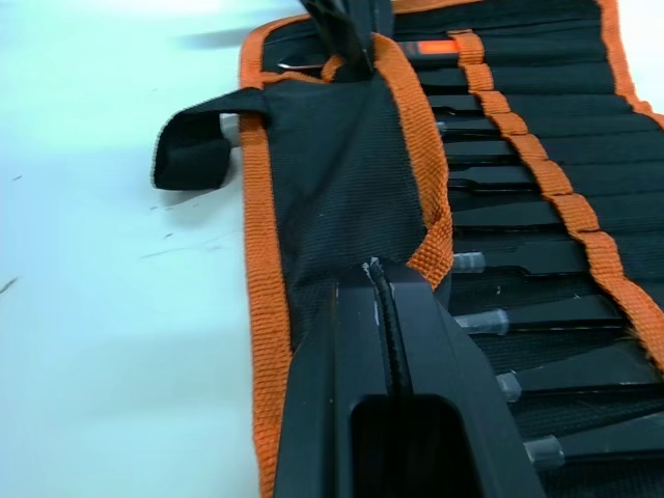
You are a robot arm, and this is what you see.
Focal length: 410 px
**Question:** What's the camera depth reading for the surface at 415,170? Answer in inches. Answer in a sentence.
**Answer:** In camera coordinates, the surface at 415,170 has a depth of 4.9 inches.

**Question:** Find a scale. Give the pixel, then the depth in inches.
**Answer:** I don't see the scale anywhere in the frame.

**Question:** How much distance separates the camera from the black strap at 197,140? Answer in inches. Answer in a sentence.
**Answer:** The estimated depth of the black strap at 197,140 from the camera is 5.1 inches.

